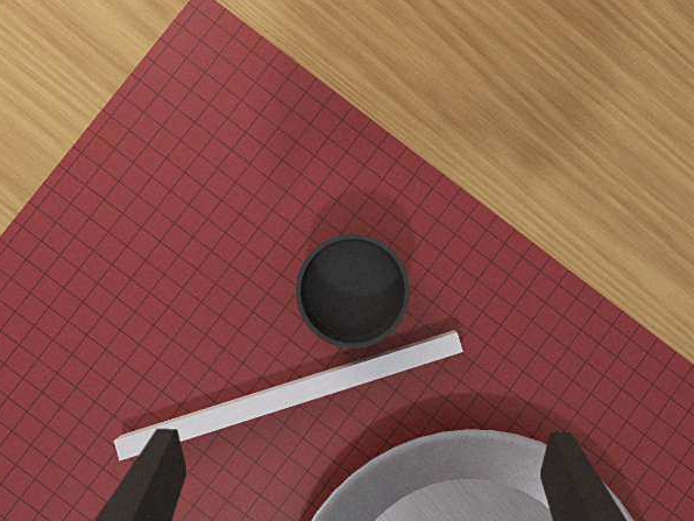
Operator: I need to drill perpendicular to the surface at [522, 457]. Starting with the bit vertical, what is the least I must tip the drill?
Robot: 23 deg
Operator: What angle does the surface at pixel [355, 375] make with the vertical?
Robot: 90 deg
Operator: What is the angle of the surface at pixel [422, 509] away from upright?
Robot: 90 deg
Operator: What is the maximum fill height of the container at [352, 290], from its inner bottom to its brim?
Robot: 0.02 meters
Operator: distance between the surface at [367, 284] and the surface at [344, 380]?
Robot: 0.04 meters
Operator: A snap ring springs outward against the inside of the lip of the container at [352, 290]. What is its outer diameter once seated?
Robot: 0.04 meters
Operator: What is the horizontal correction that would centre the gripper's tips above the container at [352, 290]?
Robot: 0.04 meters
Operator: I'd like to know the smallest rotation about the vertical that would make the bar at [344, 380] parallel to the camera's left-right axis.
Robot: 17 deg
